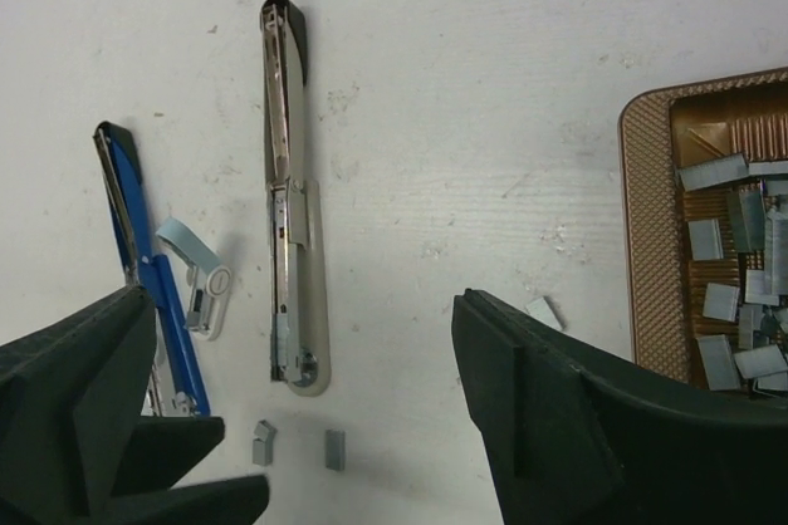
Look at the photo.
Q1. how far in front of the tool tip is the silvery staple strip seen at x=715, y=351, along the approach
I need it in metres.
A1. 0.034 metres ahead.

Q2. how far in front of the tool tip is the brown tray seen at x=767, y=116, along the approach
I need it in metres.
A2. 0.117 metres ahead.

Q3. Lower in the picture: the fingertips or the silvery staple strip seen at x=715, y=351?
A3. The silvery staple strip seen at x=715, y=351 is lower in the picture.

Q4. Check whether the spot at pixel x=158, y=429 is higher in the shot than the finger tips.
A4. No.

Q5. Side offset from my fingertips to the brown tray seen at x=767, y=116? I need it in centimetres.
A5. About 21.3 centimetres right.

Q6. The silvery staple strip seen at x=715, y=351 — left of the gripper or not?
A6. No

